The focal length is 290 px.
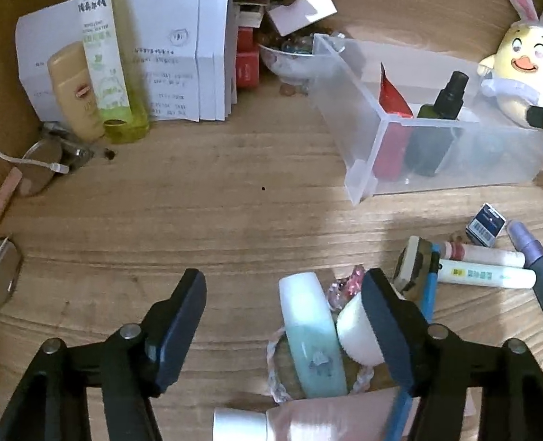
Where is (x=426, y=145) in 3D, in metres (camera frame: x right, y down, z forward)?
(0.107, -0.050, 0.176)

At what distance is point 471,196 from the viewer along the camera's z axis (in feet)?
0.738

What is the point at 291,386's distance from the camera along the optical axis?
0.136 m

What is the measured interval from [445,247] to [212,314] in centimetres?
15.7

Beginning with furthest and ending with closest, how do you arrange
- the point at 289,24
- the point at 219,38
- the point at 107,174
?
the point at 289,24 > the point at 107,174 > the point at 219,38

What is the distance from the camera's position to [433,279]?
0.494 ft

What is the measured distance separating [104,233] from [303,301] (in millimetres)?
150

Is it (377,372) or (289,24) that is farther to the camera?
(289,24)

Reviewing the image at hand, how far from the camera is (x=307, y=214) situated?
0.208m

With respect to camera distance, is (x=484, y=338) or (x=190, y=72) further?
(x=190, y=72)

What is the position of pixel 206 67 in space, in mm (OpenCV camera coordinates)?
(-57, -131, 222)

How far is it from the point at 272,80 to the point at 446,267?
290mm

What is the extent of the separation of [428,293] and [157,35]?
28.2 centimetres

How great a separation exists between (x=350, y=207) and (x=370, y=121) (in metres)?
0.069

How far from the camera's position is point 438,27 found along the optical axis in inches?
12.63

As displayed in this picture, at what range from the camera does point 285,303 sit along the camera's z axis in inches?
5.77

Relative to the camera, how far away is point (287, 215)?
207mm

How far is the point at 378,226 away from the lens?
0.203 m

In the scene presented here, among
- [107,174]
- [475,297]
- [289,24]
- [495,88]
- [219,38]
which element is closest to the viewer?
[475,297]

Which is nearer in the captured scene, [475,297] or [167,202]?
[475,297]

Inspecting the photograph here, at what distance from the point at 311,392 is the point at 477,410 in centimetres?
11.0

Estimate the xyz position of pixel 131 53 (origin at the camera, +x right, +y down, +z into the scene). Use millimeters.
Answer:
(-128, -145, 206)

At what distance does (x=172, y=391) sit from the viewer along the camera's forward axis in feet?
0.428
